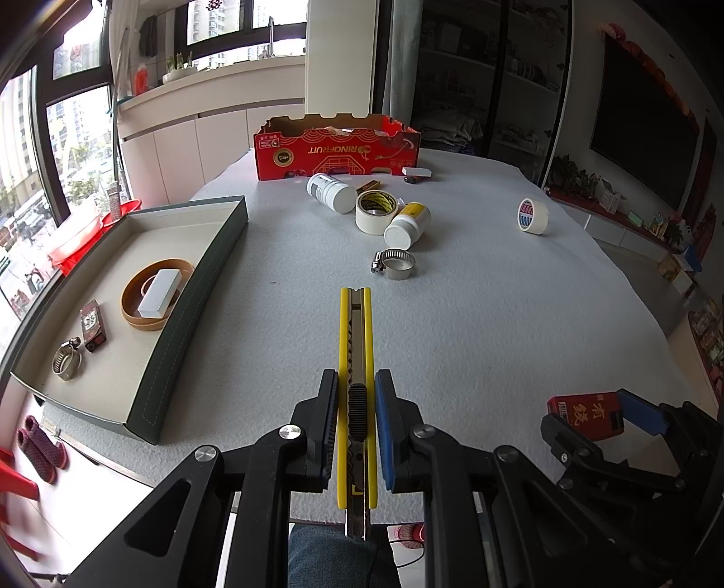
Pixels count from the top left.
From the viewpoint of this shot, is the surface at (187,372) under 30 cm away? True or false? true
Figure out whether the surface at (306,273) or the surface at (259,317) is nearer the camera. the surface at (259,317)
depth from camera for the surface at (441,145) 103.9 cm
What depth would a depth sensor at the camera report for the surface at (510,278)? 27.2 cm
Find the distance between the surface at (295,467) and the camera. 6.7 cm
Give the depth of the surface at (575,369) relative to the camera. 18.9 cm
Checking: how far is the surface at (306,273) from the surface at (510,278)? 21.7 cm
